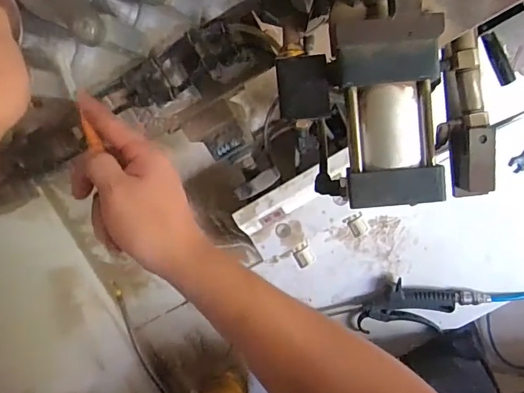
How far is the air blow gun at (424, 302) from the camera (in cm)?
73.0
